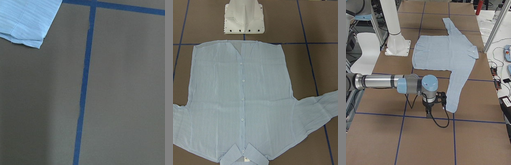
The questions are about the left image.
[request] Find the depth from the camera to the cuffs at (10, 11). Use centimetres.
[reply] Around 32.3 cm.
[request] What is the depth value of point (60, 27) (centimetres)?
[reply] Approximately 32.8 cm.
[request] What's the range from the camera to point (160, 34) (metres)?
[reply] It's 0.331 m away.
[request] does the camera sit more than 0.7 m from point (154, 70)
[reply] No
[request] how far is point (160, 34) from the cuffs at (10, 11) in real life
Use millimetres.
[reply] I'd say 263 mm.
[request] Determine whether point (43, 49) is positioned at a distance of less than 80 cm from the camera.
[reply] Yes
